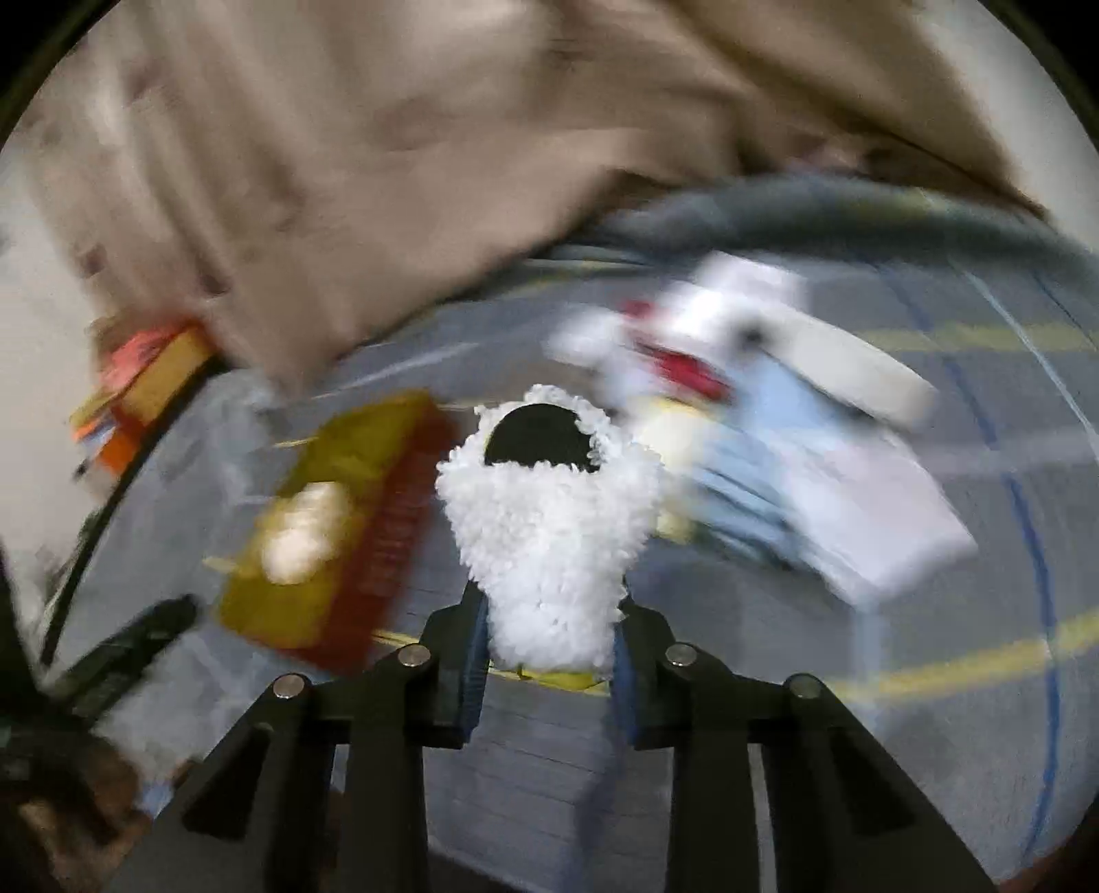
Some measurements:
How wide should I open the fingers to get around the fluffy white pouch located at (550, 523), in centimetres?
About 5.3 centimetres, judging by the image.
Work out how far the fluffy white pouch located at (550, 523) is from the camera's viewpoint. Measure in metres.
Around 0.103 metres.
